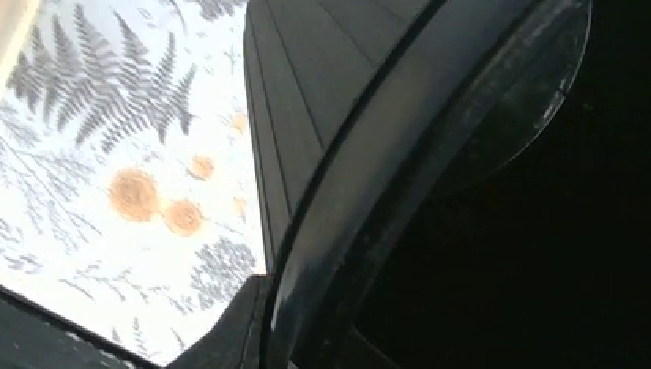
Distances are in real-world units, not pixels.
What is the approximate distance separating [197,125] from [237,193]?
55 mm

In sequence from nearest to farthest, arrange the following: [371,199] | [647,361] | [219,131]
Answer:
[371,199]
[647,361]
[219,131]

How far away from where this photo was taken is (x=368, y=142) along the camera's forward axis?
0.283 ft

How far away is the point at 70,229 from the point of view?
502 mm

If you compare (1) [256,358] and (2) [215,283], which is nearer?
(1) [256,358]

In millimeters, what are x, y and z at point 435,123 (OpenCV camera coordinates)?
(12, -7, 76)

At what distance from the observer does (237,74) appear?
1.524 ft

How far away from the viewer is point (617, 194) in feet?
0.758

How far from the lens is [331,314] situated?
84mm

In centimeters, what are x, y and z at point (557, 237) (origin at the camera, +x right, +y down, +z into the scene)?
(7.7, 1.8, 23.2)

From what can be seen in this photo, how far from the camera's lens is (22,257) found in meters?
0.512

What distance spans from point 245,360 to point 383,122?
38 mm

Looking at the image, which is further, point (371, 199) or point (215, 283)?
point (215, 283)

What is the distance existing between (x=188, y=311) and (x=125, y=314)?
0.051 m

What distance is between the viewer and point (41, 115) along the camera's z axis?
0.493 metres

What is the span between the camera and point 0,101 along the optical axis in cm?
49.7

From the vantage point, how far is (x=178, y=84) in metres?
0.473

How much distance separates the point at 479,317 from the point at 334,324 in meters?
0.141

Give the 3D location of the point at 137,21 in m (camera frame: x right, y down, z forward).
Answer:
(-0.131, -0.113, 0.471)

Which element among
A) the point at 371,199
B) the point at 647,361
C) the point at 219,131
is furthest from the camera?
the point at 219,131

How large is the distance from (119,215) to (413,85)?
444 millimetres

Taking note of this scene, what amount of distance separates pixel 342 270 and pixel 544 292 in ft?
0.520

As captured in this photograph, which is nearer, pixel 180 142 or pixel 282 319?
pixel 282 319
